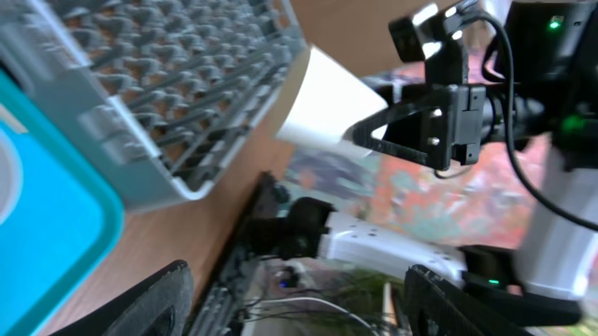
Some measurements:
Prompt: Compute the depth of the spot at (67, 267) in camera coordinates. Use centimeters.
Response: 29.9 cm

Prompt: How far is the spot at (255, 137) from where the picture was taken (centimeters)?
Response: 62.2 cm

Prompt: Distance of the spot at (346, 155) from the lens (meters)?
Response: 0.252 m

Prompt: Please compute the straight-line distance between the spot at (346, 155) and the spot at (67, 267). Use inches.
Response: 11.6 in

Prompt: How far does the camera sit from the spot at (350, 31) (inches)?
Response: 30.6 in

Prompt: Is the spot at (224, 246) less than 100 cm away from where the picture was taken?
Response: yes

